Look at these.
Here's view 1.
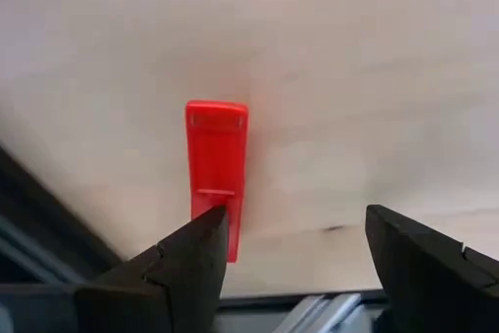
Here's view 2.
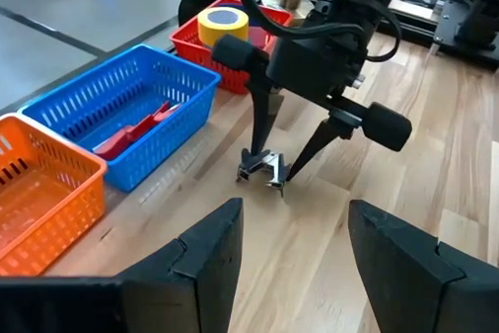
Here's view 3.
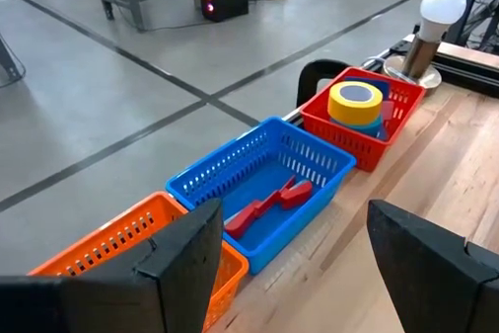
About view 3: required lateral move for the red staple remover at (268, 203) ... left
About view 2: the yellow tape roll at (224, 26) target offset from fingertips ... left: 6.2cm / up: 8.0cm / forward: 30.5cm
